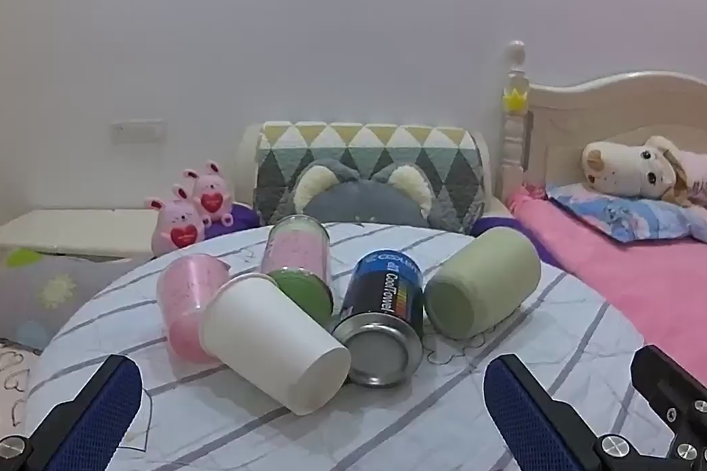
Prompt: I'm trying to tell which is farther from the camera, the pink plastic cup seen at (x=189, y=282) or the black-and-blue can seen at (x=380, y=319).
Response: the pink plastic cup

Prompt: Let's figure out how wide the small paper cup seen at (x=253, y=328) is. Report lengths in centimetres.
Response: approximately 6 cm

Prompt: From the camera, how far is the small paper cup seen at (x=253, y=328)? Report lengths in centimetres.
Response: approximately 26 cm

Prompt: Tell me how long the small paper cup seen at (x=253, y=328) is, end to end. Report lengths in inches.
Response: approximately 4 in

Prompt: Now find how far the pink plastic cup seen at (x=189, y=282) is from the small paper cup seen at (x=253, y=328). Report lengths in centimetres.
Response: approximately 8 cm

